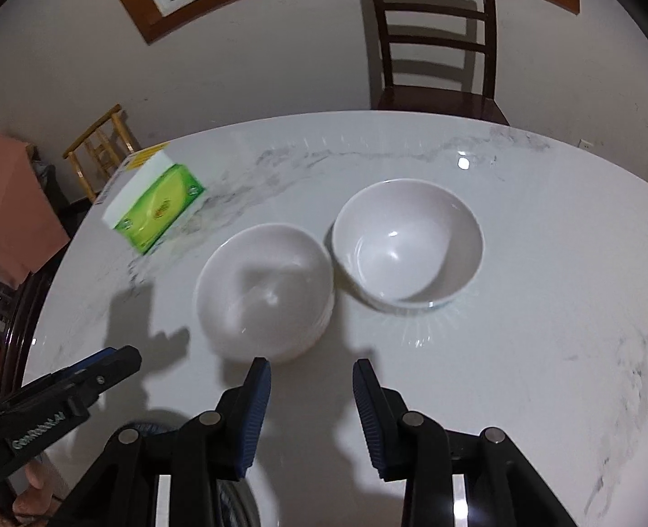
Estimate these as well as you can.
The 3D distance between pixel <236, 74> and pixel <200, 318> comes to 103.6 centimeters.
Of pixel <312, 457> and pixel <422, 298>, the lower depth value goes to pixel <312, 457>.
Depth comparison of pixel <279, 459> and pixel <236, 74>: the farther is pixel <236, 74>.
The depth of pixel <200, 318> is 19.9 centimeters.
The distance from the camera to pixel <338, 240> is 20.8 centimeters.
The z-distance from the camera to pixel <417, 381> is 19.8 centimeters.
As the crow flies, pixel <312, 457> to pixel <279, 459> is 2.8 centimeters.
